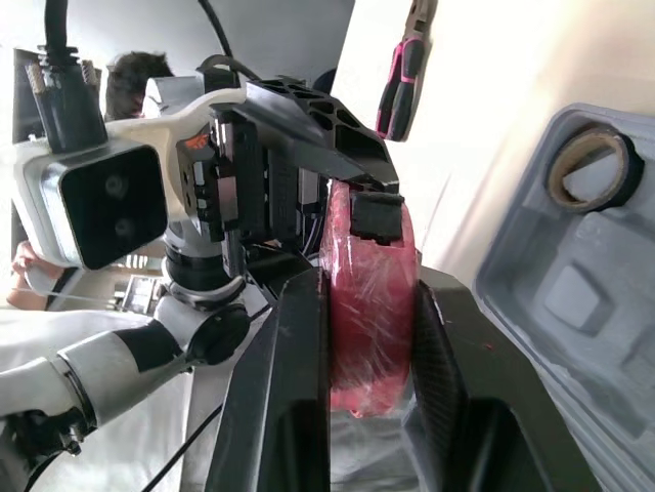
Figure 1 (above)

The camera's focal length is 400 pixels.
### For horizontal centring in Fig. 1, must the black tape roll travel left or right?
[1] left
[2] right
[1]

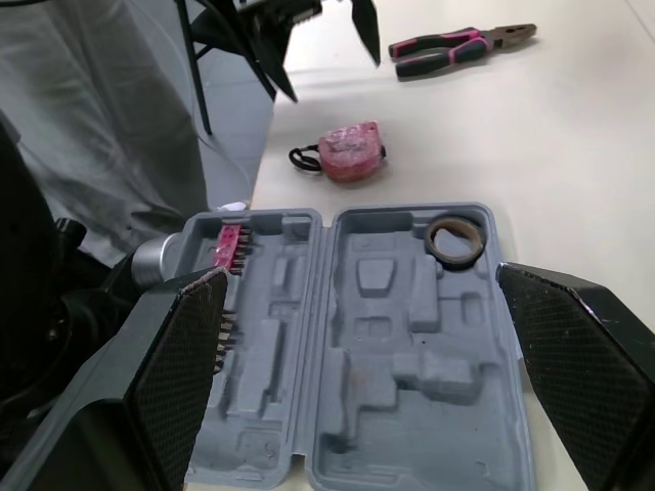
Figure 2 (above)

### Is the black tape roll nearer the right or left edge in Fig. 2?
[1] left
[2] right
[2]

